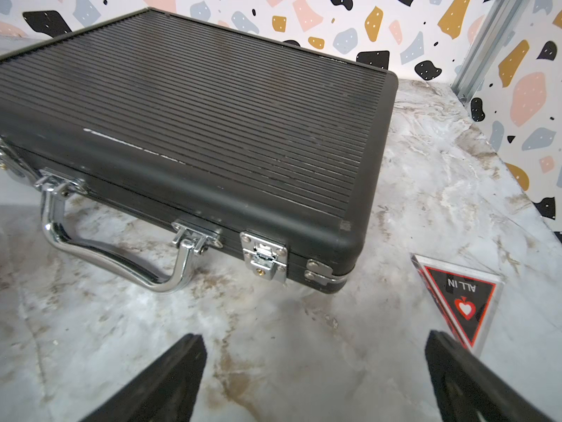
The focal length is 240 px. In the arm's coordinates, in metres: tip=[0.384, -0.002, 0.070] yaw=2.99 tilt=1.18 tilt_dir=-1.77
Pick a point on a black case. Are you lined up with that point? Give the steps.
Black case: at (208, 123)
Going straight down, the gripper lands at: (307, 370)
Offset right in the image ≈ -0.075 m
Offset up in the image ≈ 0.117 m
Image right, in the arm's axes = (cos(yaw), sin(yaw)) = (cos(2.99), sin(2.99)) = (-0.989, 0.151)
Image up, in the arm's axes = (-sin(yaw), cos(yaw)) = (-0.151, -0.989)
Move = offset right · image right + offset up · image up = -0.075 · (-0.989, 0.151) + 0.117 · (-0.151, -0.989) = (0.057, -0.127) m
Goal = tip + move = (0.384, -0.002) + (0.057, -0.127) = (0.441, -0.129) m
Length of the move = √(0.057² + (-0.127)²) = 0.139 m
Lined up (within 0.02 m)? 0.139 ≥ 0.02, so no
